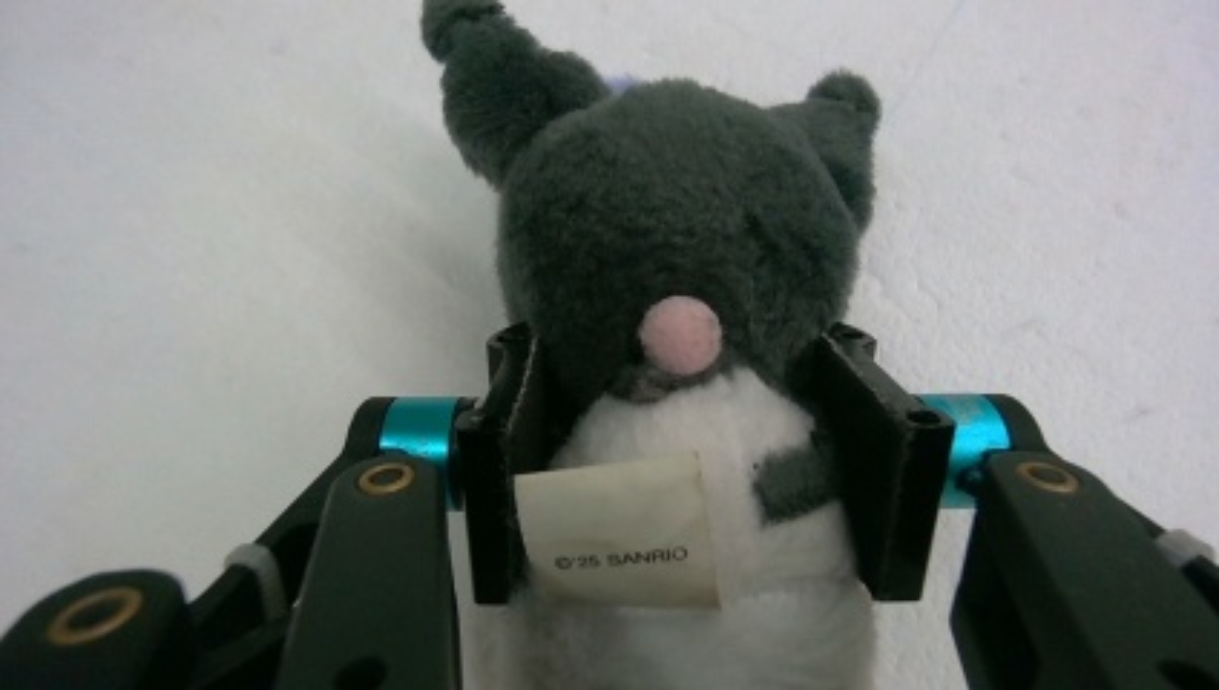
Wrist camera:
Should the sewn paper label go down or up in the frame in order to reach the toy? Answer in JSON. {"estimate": "up"}
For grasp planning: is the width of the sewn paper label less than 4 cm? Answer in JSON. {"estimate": true}
